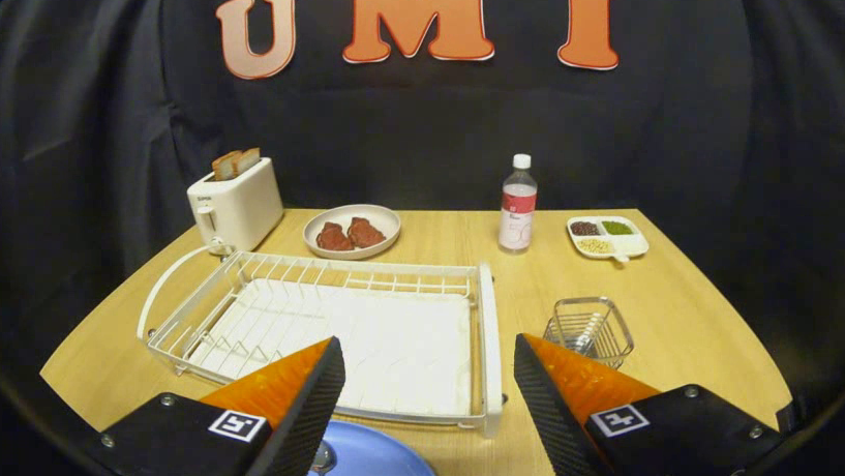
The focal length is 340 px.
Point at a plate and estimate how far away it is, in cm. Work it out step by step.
Location: (381, 215)
Endpoints: (303, 232), (399, 232)
Size in the image = 399 - 303 = 96 px
Physical size ~ 19.2 cm
Depth = focal length * physical size / size in the image = 340 * 19.2 / 96 = 68.0 cm
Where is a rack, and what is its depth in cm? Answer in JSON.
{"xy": [409, 314], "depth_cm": 43.3}
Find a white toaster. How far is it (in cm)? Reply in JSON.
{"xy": [238, 203], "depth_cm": 53.7}
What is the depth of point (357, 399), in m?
0.293
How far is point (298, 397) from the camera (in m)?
0.089
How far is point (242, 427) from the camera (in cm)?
6.1
